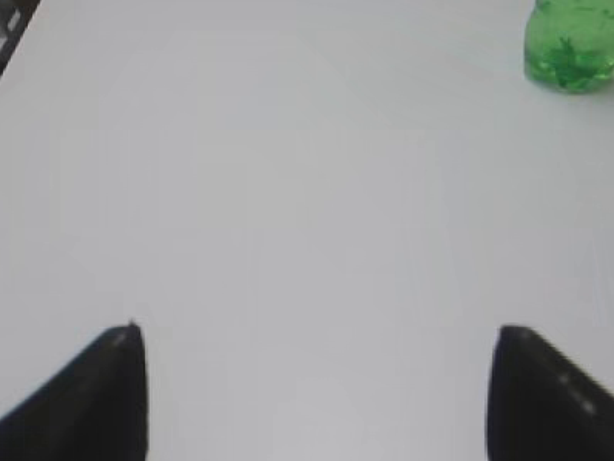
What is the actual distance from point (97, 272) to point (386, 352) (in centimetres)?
15.2

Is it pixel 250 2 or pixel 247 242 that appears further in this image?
pixel 250 2

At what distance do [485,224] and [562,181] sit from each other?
0.181 feet

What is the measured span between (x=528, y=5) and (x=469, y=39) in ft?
0.196

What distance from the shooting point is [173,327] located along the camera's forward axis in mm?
366

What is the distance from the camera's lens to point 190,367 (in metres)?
0.352

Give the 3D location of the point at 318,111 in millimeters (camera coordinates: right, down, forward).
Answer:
(7, -73, 463)

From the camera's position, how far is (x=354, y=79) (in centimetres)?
48.2

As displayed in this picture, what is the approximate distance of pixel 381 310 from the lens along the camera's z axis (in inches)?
14.51

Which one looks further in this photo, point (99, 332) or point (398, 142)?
point (398, 142)

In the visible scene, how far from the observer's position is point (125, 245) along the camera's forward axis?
399 millimetres

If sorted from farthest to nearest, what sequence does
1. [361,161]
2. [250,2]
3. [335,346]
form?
1. [250,2]
2. [361,161]
3. [335,346]

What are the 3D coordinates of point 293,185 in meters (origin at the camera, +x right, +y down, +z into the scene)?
(-0.007, -0.025, 0.424)

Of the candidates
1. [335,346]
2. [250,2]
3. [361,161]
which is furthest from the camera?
[250,2]

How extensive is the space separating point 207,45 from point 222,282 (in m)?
0.201

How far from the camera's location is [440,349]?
1.162 ft

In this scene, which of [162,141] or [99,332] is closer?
[99,332]

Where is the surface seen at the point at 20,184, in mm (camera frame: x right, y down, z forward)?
(-163, -26, 430)

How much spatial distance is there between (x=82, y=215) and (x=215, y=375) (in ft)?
0.419

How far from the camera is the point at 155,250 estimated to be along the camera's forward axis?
0.397 m

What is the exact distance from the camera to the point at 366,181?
42.3 cm

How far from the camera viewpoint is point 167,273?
1.270 feet

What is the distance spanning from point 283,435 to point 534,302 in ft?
0.446
